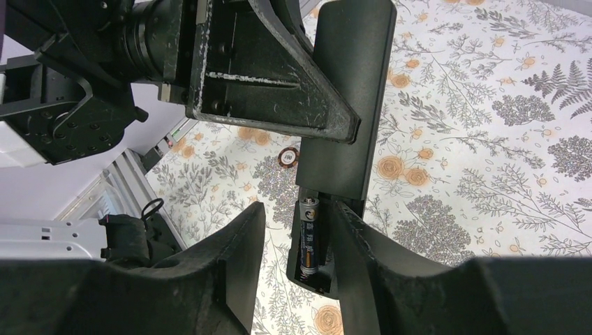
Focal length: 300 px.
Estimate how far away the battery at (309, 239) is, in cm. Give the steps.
Real size ≈ 4.2 cm
Edge pixels: (309, 197), (309, 274)
Size in the image = 274 - 197 = 77 px
Distance = focal length × real size / size in the image = 300 × 4.2 / 77 = 16.4 cm
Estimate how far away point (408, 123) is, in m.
0.479
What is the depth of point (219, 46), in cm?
15.6
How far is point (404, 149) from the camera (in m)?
0.464
